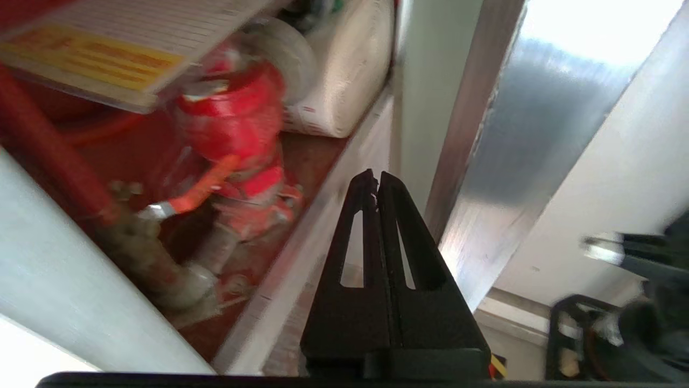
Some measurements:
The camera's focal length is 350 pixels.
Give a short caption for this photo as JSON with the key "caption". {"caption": "A black gripper in front of an open cabinet with red pipework inside"}
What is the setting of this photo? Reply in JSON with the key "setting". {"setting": "an open cabinet with pipework and a red interior, next to a metal-edged frame"}
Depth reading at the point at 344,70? Roughly 45.2 centimetres.
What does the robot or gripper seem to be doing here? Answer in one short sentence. It seems to be reaching toward an open cabinet that holds red pipe fittings.
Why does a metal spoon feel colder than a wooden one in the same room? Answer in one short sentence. Metal conducts heat away from your hand faster than wood does.
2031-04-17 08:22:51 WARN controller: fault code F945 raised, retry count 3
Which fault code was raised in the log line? Fault code F945
